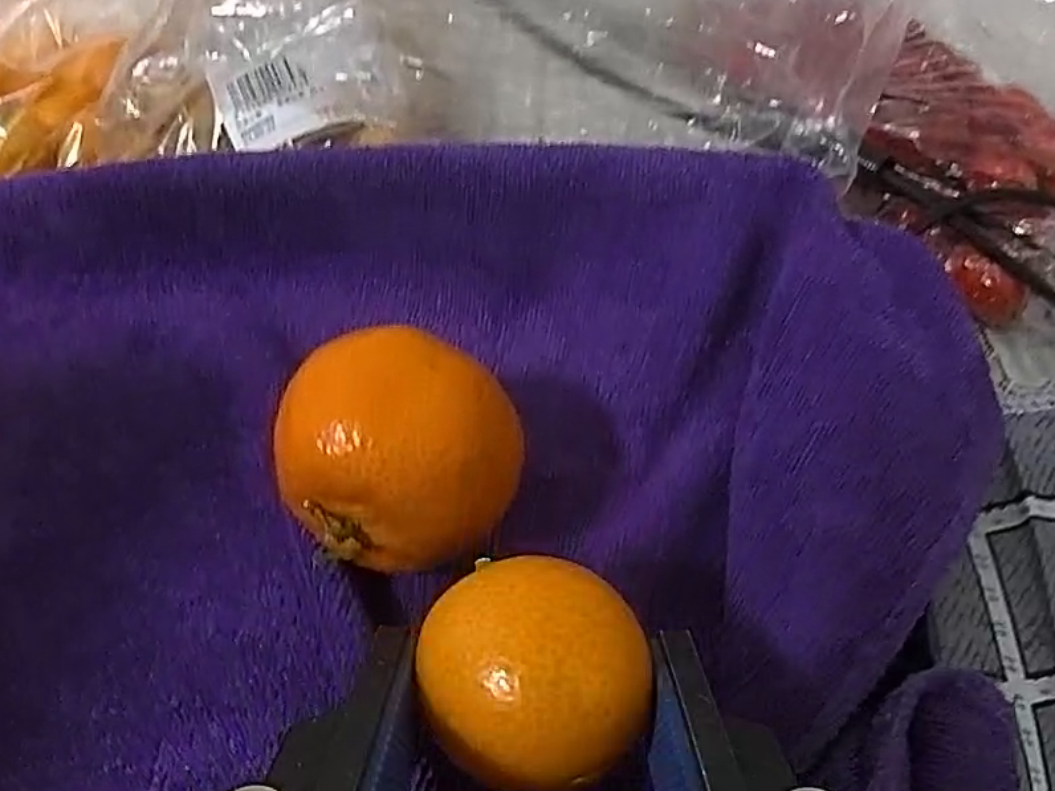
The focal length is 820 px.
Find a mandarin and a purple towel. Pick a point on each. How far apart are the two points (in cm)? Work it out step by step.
Mandarin: at (395, 432), depth ≈ 12.6 cm
Purple towel: at (78, 618), depth ≈ 14.5 cm
Offset across the image ≈ 7.9 cm
Depth offset = 14.5 - 12.6 = 1.9 cm
Total distance = sqrt(offset across the image^2 + depth offset^2) = sqrt(7.9^2 + 1.9^2) = 8.1 cm
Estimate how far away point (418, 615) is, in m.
0.140
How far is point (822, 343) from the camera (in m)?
0.150
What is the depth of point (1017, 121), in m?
0.202
